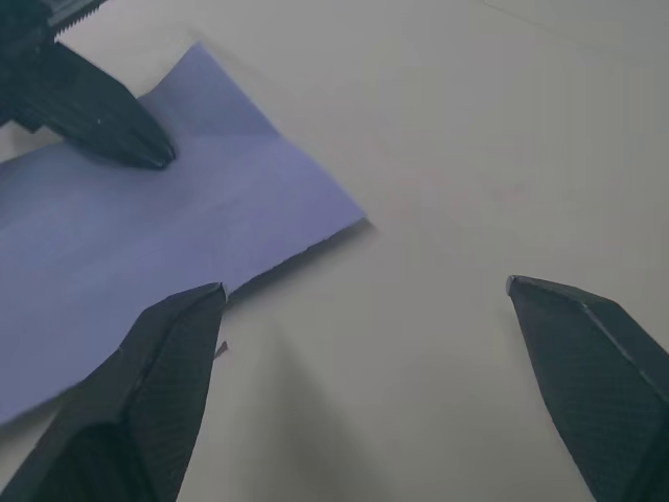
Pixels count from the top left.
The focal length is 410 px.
Which object lies further away from the lens, the spot at pixel (527, 343) or the spot at pixel (225, 195)? Tell me briefly.
Answer: The spot at pixel (225, 195), I'd say.
what is distance of the spot at pixel (522, 323) to the camera
Answer in centimetres. Tell me briefly.
Answer: The spot at pixel (522, 323) sits about 9.6 centimetres away.
Estimate depth: the spot at pixel (8, 183). Answer in centimetres. Tell me briefly.
Answer: Looks like 17.6 centimetres.
I want to know how far the spot at pixel (8, 183) is from the spot at pixel (216, 110). Answer in centimetres. Tell me briefly.
Answer: The distance is about 9.6 centimetres.
please estimate depth for the spot at pixel (163, 325)
Answer in centimetres. Tell me briefly.
Answer: Its depth is about 7.1 centimetres.
What's the distance from my viewpoint to the spot at pixel (216, 110)? Answer in centimetres. Tell me briefly.
Answer: I'd say 18.8 centimetres.
Estimate the distance from the camera to the spot at pixel (185, 63). Answer in centimetres. Tell me briefly.
Answer: Depth: 19.8 centimetres.
